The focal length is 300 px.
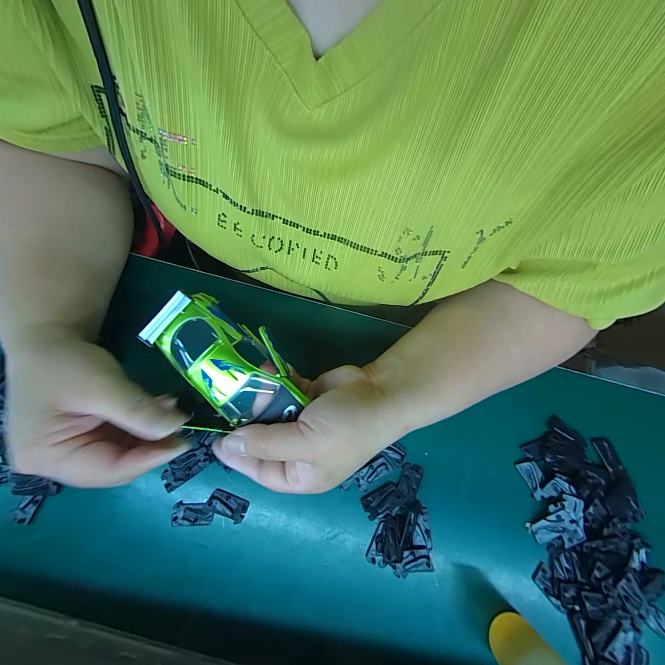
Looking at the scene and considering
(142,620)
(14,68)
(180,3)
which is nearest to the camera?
(180,3)

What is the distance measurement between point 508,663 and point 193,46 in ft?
1.401

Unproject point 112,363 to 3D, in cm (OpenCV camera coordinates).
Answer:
(-15.2, 2.2, 20.9)

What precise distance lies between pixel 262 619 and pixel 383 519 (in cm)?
12.2

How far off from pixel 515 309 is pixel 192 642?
357 mm

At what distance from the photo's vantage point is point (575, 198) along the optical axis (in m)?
0.151

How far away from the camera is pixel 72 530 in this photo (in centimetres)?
25.2

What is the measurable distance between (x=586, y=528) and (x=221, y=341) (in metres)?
0.335

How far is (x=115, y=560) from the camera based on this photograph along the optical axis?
0.251 meters

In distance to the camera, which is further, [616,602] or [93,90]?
[616,602]

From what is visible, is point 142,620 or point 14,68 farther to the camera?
point 142,620

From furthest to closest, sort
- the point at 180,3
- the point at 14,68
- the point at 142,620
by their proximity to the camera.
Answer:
the point at 142,620
the point at 14,68
the point at 180,3

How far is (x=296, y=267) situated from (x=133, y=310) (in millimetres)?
176

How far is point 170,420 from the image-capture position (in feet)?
0.643

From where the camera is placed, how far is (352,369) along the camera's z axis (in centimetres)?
23.2

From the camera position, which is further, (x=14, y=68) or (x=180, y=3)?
(x=14, y=68)

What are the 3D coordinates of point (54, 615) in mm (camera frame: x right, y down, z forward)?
(-222, 226, 243)

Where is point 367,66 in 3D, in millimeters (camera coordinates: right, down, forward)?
(17, -127, 145)

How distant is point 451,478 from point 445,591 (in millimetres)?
89

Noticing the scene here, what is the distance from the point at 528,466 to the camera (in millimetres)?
271

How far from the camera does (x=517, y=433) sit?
283 mm

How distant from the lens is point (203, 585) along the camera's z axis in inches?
9.74

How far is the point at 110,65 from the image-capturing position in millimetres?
164
